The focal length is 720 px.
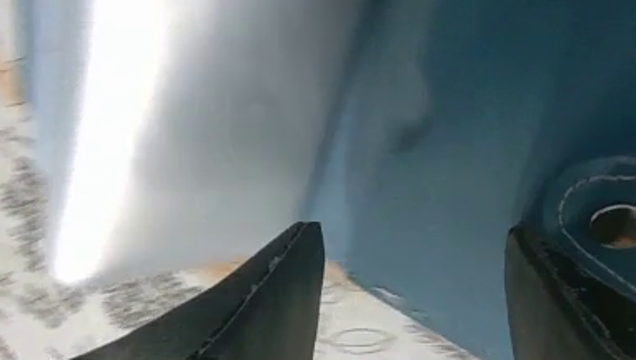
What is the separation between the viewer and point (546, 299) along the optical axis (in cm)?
9.8

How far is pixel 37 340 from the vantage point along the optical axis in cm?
28.3

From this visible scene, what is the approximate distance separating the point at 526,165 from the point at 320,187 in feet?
0.162

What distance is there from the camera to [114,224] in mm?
149

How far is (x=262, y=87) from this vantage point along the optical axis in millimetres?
142

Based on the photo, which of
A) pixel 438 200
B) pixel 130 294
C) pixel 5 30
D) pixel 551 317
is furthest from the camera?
pixel 130 294

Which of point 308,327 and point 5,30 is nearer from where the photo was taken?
point 308,327

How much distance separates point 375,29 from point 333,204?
1.77 inches

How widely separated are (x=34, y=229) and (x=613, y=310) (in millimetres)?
207

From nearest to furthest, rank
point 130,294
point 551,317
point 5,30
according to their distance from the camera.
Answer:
point 551,317
point 5,30
point 130,294

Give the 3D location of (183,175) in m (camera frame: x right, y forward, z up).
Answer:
(-0.026, 0.147, 0.001)

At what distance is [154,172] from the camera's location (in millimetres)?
144

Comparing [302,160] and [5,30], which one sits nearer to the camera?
[302,160]

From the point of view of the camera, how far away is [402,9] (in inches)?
5.49

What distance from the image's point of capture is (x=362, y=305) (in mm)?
195

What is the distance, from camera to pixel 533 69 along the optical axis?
0.430 feet

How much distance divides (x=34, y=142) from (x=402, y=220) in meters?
0.126

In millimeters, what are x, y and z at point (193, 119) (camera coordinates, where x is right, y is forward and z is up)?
(-23, 140, 12)

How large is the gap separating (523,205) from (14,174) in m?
0.169

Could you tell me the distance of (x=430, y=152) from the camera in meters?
0.151

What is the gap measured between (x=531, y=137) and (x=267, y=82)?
2.08 inches

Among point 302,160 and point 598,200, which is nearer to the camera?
point 598,200

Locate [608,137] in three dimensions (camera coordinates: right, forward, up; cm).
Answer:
(5.5, 13.0, 0.8)
